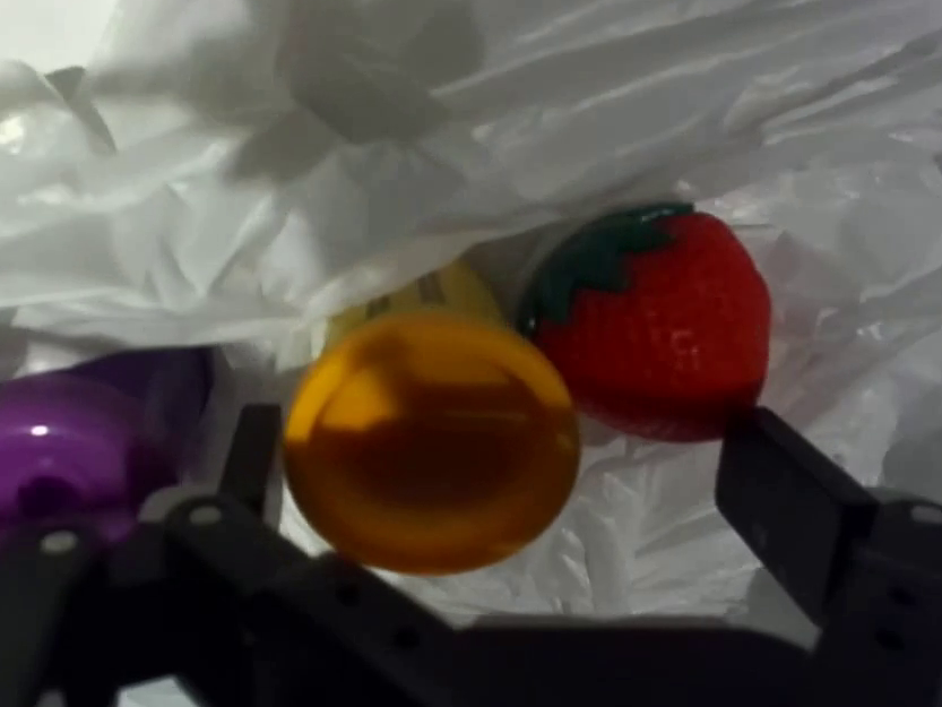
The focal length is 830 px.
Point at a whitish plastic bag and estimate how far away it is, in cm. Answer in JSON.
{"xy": [50, 206], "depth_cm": 12.9}
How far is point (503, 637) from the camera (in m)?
0.09
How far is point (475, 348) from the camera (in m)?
0.14
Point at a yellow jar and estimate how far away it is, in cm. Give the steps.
Pixel: (431, 438)
Edge pixels: (314, 526), (533, 347)
Apparent size = √((533 − 314)² + (526 − 347)²) = 283 px
Actual size ≈ 5.0 cm
Depth = focal length × actual size / apparent size = 830 × 5.0 / 283 = 14.7 cm
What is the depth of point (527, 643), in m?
0.09
